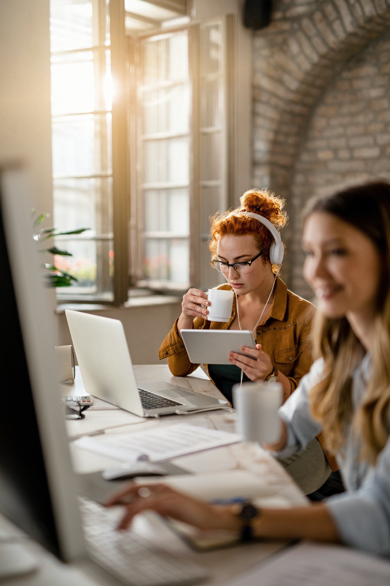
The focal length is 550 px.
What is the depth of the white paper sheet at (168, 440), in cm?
126.1
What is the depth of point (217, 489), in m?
0.947
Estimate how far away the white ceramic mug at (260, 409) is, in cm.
105.2
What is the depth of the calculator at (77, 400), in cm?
162.5
